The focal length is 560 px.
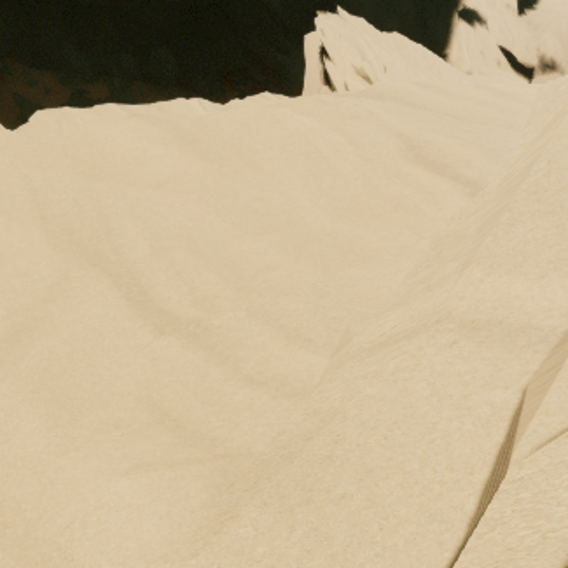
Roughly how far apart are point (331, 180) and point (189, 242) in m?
1.70

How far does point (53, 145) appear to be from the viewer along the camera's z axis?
296 inches

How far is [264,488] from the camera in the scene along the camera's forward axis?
2.39 meters

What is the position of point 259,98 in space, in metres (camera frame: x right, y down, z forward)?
(-0.82, -6.40, 19.17)

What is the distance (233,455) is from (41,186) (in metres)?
4.24

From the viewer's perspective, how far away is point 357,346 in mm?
3098

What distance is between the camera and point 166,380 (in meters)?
3.98

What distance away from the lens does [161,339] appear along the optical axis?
4.35m

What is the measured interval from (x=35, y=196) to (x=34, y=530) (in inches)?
154

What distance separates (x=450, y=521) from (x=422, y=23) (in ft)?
108

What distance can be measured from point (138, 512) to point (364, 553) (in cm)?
116

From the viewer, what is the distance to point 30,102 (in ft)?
75.9

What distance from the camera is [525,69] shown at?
37.8 meters

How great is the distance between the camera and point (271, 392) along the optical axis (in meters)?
3.44

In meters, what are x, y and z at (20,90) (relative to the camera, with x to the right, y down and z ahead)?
(-10.76, -7.95, 23.05)

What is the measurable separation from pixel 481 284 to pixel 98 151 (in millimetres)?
5904

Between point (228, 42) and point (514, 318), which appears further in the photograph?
point (228, 42)

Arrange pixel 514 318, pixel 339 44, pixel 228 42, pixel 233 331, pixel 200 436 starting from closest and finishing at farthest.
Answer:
pixel 514 318 → pixel 200 436 → pixel 233 331 → pixel 339 44 → pixel 228 42

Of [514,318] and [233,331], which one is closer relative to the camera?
[514,318]

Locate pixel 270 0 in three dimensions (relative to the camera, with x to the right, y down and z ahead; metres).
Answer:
(-0.57, -11.99, 23.37)

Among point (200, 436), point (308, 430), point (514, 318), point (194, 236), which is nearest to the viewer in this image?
point (514, 318)

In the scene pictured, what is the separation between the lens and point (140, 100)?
26.1 meters

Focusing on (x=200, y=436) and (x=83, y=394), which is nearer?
(x=200, y=436)
